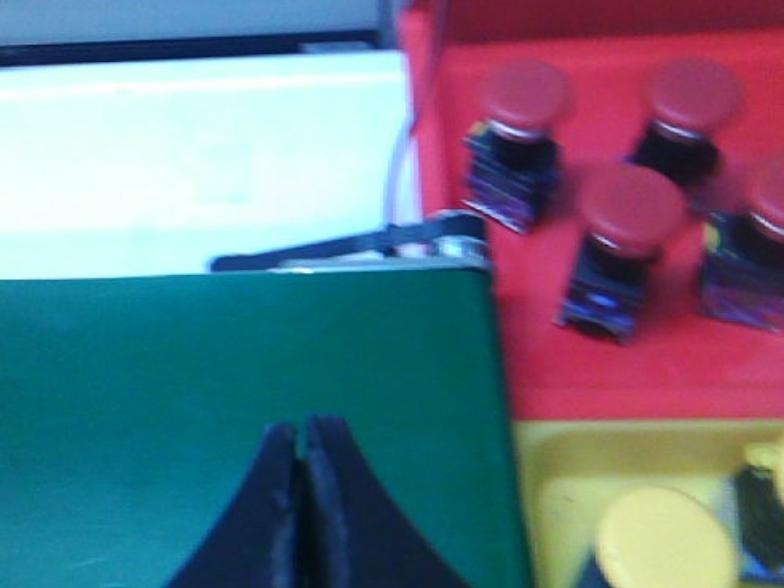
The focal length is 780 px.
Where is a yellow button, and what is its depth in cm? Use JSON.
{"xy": [665, 553], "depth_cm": 22.7}
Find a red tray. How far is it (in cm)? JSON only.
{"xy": [605, 26], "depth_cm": 43.5}
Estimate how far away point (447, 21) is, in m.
0.437
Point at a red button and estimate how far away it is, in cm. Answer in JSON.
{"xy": [629, 205], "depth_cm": 29.2}
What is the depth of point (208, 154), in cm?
43.1
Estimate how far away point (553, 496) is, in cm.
31.3
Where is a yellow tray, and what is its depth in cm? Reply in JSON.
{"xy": [577, 462], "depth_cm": 31.2}
